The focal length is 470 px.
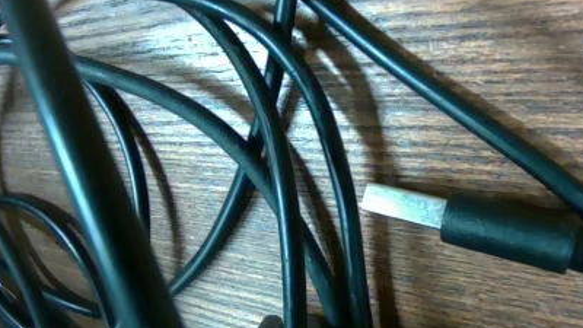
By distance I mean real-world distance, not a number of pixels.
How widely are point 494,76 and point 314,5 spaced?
3.2cm

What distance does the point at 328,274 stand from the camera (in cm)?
8.7

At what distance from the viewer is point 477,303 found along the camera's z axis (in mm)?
78

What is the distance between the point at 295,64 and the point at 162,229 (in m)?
0.056

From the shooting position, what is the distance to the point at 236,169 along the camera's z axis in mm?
98

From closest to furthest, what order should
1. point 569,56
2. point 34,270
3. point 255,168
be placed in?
point 569,56
point 255,168
point 34,270

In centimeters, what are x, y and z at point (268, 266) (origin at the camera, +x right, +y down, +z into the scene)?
(-0.5, 2.1, 9.9)

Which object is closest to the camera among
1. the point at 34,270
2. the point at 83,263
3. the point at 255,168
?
the point at 255,168

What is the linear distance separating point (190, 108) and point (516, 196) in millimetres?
59

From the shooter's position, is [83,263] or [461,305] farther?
[83,263]

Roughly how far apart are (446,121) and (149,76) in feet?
0.216

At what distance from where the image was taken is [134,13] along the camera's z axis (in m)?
0.105

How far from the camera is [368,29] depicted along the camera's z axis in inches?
3.12

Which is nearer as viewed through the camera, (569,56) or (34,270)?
(569,56)

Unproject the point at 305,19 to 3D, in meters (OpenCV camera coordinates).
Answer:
(0.003, -0.026, 0.085)

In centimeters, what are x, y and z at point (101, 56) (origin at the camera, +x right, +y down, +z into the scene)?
(-4.5, -2.6, 11.3)

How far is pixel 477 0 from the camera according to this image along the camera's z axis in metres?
0.070

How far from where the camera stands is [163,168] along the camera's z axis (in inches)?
4.30

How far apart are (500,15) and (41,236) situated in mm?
135

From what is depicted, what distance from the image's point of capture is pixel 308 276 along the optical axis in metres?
0.092

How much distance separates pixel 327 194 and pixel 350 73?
0.074 ft

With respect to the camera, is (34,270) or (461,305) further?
(34,270)

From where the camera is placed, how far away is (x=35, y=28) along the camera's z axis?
4.0cm
